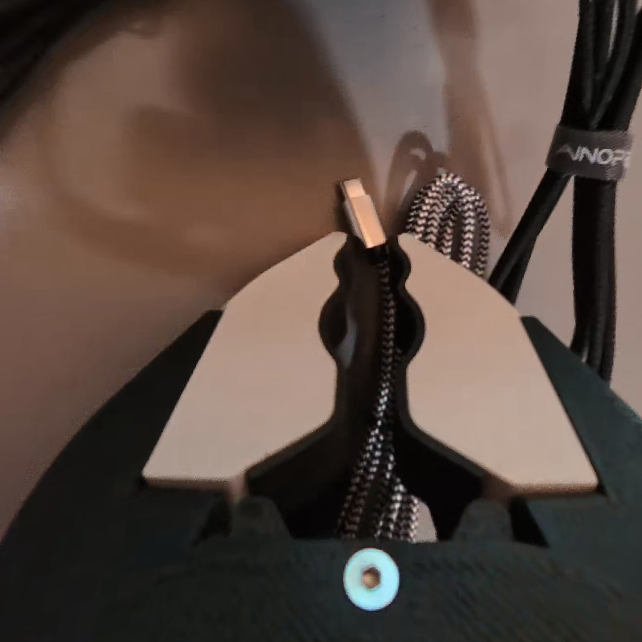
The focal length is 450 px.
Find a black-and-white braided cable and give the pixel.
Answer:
(383, 339)

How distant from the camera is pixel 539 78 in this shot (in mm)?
169

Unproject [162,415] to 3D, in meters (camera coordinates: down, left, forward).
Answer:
(0.014, 0.024, 0.079)

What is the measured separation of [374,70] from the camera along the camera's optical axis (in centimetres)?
14.5

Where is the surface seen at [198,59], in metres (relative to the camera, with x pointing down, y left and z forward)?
(-0.077, 0.034, 0.128)

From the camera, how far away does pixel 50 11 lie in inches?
4.34

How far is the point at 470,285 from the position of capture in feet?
0.334

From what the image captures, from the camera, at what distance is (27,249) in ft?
0.392

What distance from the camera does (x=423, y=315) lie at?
95 millimetres

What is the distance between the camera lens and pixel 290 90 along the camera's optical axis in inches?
5.38

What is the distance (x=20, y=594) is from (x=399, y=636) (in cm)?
4.3

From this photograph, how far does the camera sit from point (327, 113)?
0.462ft

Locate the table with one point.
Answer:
(67, 251)
